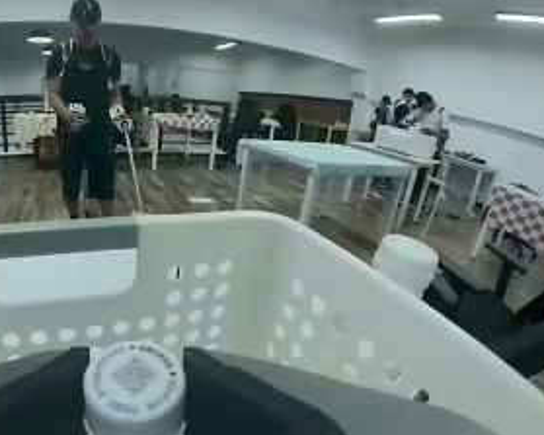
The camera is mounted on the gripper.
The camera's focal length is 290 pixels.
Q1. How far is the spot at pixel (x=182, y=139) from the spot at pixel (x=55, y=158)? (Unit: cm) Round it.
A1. 222cm

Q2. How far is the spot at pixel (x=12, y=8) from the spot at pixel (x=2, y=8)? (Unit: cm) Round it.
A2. 15cm

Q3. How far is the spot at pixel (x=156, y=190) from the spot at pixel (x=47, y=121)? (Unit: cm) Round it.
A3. 165cm

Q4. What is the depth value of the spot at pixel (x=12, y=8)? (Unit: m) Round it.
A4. 2.49m

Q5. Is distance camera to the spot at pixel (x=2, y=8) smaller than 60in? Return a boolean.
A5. False

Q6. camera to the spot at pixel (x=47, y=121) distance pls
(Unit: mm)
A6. 2716mm

